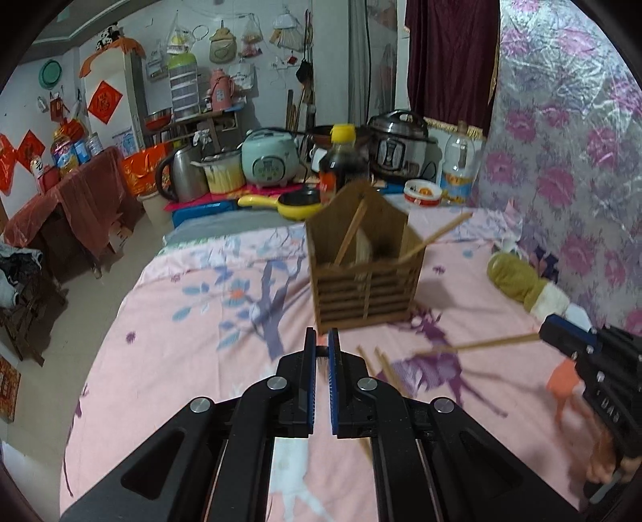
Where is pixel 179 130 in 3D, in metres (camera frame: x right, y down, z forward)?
(-1.195, -1.201, 1.561)

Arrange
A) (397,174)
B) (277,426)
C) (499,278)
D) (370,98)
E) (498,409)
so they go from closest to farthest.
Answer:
(277,426) < (498,409) < (499,278) < (397,174) < (370,98)

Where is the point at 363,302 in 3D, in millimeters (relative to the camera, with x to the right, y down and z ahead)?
(56, 39, 328)

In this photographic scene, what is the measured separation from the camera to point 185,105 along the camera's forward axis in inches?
55.65

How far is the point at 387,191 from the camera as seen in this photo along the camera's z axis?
891 mm

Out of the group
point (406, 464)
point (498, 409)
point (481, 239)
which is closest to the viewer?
point (406, 464)

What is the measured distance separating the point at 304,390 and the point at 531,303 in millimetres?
472

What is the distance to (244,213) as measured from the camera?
74.6cm

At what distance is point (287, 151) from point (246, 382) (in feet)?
2.54

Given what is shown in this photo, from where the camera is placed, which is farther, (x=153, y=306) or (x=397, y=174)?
(x=397, y=174)

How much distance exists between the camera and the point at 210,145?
162.2 centimetres

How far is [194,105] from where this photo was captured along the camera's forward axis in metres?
1.45

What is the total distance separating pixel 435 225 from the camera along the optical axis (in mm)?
587

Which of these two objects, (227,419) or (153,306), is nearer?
(227,419)

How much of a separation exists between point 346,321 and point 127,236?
6.806 ft

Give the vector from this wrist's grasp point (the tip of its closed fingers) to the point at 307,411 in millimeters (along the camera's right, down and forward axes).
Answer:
(-4, 7, -64)

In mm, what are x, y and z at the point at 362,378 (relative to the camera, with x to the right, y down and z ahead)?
(14, 37, 80)

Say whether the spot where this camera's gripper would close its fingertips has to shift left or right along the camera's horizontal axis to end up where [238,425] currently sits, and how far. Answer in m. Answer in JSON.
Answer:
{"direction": "left", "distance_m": 0.022}

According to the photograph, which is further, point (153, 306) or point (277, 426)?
point (153, 306)

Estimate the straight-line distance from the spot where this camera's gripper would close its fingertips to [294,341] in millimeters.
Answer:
224

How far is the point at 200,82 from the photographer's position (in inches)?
56.03

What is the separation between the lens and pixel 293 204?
66.2 cm

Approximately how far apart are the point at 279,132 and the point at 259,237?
50.0cm

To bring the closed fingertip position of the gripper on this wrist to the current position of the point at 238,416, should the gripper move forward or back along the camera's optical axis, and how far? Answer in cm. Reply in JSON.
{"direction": "back", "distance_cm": 7.3}

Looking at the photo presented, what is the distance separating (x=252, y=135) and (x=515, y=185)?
0.91 meters

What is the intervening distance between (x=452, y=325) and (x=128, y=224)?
2.27 m

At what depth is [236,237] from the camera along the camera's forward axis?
1.885ft
